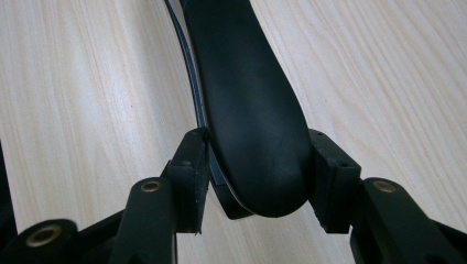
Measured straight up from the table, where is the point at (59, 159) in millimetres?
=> 0
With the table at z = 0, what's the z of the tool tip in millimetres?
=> 67
